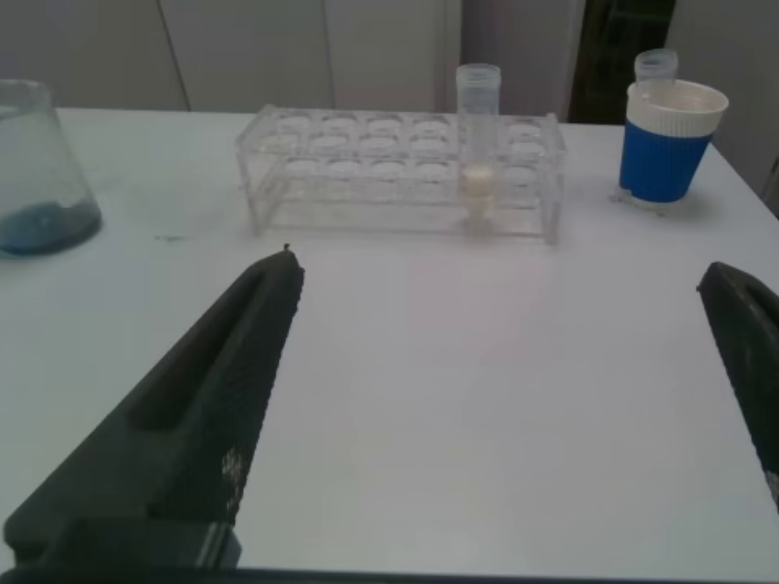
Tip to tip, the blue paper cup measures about 0.101m.
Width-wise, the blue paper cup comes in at 0.061m.
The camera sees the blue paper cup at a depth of 0.397m.
